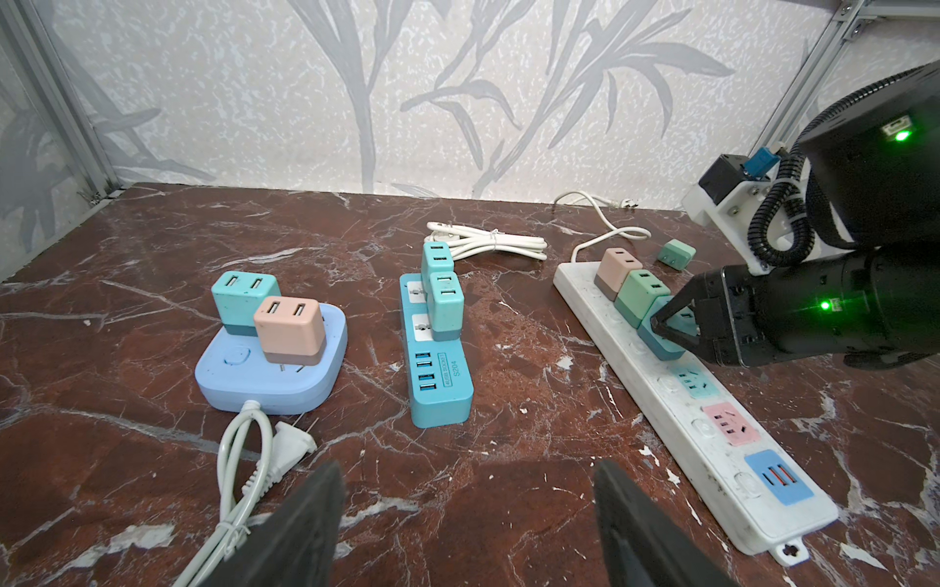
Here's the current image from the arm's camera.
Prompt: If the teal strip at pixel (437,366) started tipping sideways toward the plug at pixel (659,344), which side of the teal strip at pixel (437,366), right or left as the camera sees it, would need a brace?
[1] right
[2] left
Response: [1] right

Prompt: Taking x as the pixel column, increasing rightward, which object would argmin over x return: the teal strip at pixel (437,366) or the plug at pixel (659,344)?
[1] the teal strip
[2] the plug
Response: [1] the teal strip

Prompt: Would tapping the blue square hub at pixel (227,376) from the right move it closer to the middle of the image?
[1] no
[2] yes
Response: [1] no

